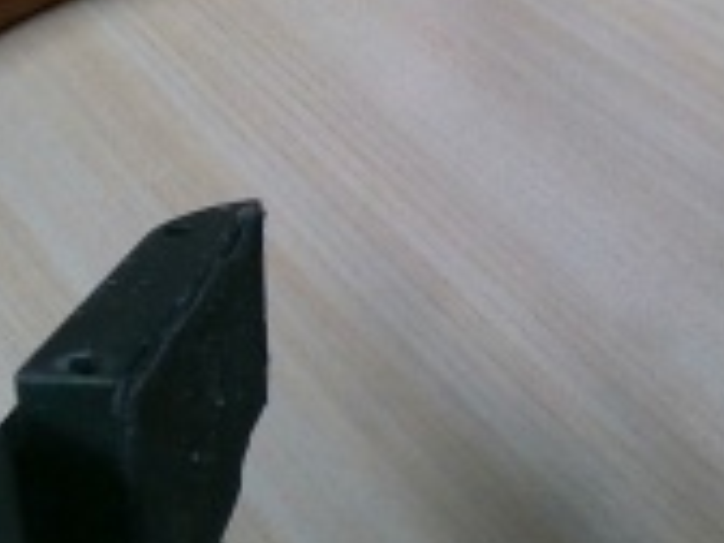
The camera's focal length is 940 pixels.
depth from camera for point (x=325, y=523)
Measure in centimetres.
13.7 cm
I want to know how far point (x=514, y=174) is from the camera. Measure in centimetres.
15.4 cm
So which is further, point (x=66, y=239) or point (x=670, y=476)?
point (x=66, y=239)
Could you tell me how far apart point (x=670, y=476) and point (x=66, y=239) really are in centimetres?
10.4 cm
